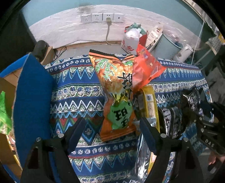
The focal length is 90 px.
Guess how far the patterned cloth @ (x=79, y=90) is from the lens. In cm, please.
17.6 centimetres
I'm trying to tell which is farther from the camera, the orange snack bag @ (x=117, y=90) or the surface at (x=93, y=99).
The surface at (x=93, y=99)
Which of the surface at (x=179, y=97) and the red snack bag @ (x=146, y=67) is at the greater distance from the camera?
The surface at (x=179, y=97)
